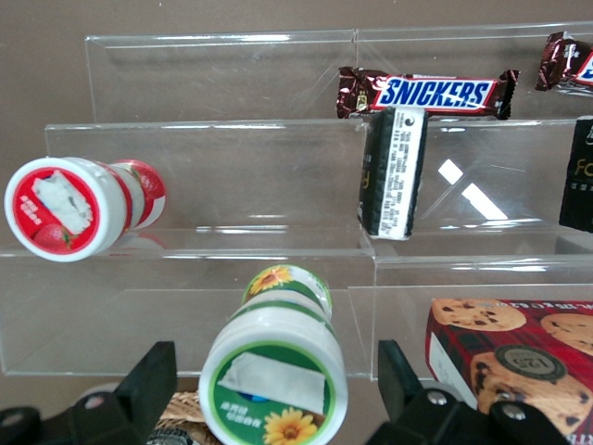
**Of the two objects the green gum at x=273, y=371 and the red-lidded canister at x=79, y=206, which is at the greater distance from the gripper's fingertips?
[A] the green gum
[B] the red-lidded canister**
B

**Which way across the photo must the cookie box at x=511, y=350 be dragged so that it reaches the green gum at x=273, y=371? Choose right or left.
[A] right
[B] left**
B

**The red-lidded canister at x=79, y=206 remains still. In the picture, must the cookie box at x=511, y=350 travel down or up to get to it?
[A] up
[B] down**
A

